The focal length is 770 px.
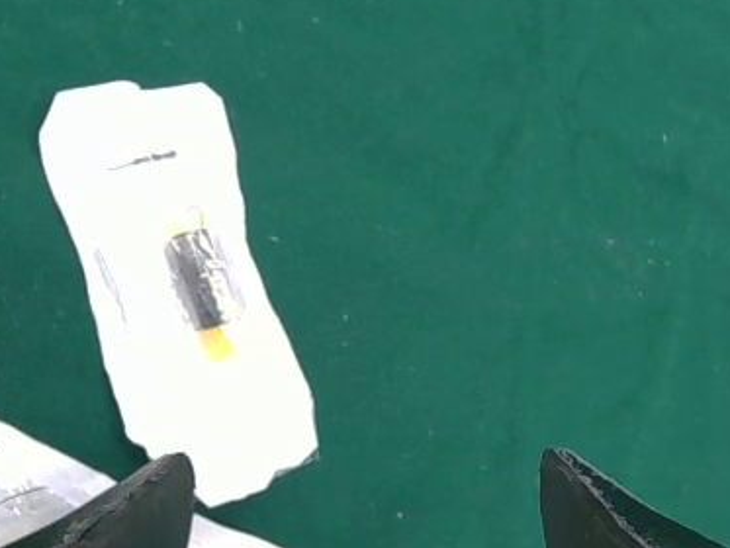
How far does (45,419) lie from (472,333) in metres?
0.137

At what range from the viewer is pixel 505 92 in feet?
0.939

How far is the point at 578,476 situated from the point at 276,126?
152 millimetres

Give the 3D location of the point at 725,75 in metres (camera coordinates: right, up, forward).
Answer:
(0.172, 0.095, 0.362)

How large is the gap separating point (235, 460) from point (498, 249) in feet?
0.397

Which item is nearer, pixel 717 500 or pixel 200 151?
pixel 200 151

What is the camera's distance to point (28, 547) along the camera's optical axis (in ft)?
0.318

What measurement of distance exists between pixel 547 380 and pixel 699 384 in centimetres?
9.0

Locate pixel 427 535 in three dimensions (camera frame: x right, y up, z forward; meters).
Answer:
(0.020, -0.084, 0.238)

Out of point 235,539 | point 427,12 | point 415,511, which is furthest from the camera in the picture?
point 427,12

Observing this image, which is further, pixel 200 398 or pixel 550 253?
pixel 550 253

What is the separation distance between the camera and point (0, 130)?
19.7 cm

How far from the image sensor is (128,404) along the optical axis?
0.649 ft

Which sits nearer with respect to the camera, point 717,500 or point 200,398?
point 200,398

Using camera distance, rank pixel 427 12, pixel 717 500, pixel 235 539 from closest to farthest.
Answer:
pixel 235 539 → pixel 427 12 → pixel 717 500

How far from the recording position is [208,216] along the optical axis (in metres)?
0.218

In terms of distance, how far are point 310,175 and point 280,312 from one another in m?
0.044

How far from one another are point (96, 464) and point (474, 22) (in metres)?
0.199

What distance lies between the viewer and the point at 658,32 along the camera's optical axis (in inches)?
13.38

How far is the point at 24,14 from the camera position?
0.205 meters

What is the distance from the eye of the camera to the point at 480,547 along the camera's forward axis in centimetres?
24.7

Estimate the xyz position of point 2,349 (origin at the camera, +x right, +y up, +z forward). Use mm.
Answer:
(-87, -18, 188)

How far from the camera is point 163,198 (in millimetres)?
212
